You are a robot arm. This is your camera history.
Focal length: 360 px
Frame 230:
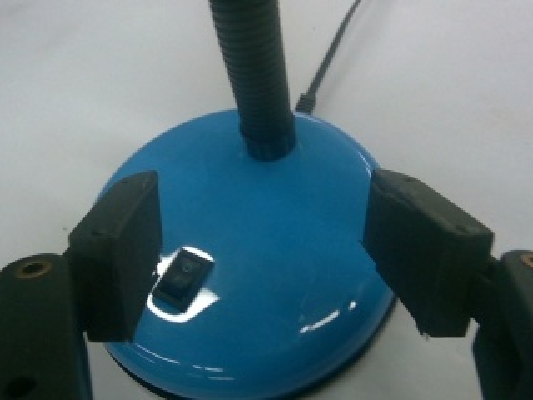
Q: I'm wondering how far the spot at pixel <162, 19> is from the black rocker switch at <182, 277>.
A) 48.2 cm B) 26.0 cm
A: B
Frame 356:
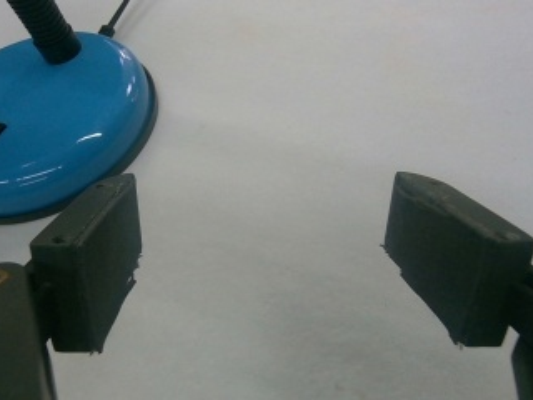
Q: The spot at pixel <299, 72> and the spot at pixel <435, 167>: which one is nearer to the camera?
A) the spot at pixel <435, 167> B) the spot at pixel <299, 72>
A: A
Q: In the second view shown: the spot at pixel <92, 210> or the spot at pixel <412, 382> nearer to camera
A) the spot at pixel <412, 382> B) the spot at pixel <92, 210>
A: B
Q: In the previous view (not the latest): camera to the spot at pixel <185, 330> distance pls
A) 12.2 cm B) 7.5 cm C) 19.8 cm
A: A
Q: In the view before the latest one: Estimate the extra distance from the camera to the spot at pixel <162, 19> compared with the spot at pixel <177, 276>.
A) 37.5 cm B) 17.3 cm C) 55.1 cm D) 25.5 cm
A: B
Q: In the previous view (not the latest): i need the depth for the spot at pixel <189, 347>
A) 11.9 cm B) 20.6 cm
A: A
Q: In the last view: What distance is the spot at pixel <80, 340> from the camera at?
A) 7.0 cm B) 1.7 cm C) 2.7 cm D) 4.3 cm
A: A
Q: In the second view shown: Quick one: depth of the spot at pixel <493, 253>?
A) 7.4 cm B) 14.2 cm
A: A
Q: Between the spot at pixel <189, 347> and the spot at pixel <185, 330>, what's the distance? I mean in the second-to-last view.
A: 0.6 cm
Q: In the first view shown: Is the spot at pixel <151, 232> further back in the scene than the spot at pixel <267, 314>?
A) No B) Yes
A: A
